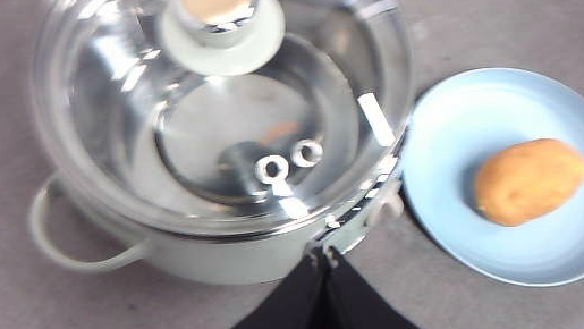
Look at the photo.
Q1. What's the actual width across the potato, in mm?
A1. 59

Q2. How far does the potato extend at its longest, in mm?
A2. 91

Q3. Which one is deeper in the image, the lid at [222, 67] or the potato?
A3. potato

